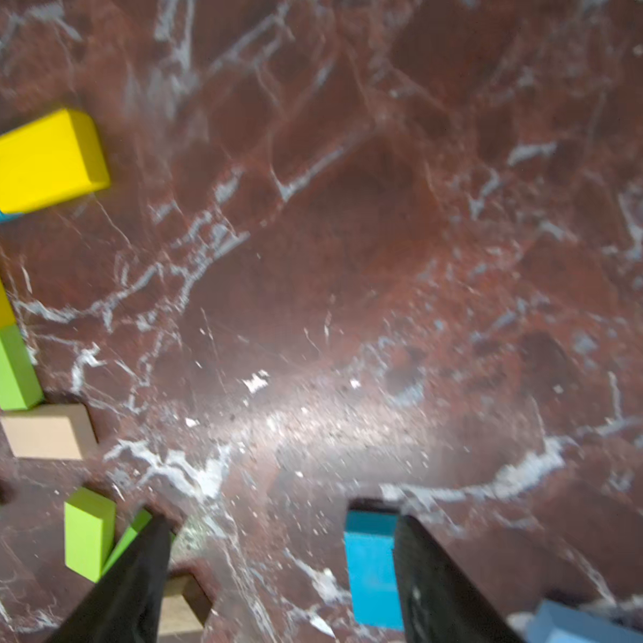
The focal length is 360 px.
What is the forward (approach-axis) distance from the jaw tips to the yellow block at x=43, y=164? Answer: 12.1 centimeters from the fingertips.
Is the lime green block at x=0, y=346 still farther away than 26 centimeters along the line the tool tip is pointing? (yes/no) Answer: No
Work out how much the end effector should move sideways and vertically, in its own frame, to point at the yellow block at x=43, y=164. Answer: The alignment correction needed for the yellow block at x=43, y=164 in the gripper's frame is 11.4 centimeters left and 7.4 centimeters up.
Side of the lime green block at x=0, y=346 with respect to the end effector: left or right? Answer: The answer is left.
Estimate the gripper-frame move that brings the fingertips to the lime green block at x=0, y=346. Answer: It's 17.1 centimeters left, 2.2 centimeters down and 12.5 centimeters forward.
